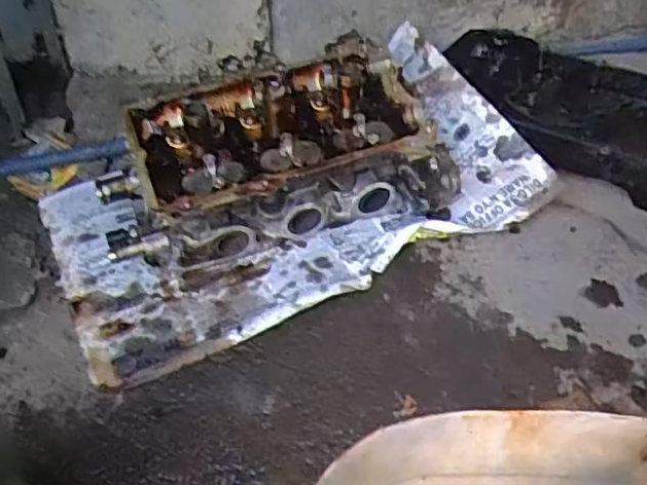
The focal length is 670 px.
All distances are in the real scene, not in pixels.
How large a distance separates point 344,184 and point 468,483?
358 mm

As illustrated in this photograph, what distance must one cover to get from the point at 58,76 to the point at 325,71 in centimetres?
34.5

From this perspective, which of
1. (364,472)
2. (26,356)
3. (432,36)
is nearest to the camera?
(364,472)

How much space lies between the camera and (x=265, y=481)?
1.800 ft

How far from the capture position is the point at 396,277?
702 millimetres

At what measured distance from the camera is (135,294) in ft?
2.316

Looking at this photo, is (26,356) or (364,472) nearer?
(364,472)

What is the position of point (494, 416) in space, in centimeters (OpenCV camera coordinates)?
(10.0, 10.2, 39.2)

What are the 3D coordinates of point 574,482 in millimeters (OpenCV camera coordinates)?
(166, 159, 445)

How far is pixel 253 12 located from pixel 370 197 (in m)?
0.285

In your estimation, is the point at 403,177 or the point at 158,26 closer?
the point at 403,177

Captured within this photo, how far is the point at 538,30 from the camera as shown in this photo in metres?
0.967

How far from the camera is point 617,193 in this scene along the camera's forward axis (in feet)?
2.496

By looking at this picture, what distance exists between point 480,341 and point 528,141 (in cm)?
25.9

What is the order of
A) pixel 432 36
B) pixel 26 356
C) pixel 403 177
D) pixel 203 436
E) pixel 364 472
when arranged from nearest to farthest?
pixel 364 472 < pixel 203 436 < pixel 26 356 < pixel 403 177 < pixel 432 36

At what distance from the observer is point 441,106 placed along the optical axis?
0.804 metres

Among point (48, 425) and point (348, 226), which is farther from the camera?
point (348, 226)

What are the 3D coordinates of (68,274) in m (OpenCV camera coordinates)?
(-0.275, 0.035, 0.723)

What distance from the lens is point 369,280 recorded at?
0.701m

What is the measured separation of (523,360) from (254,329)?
10.10 inches

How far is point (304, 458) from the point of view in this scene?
56.7cm

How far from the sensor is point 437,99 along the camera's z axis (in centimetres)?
80.7

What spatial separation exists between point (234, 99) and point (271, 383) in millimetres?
328
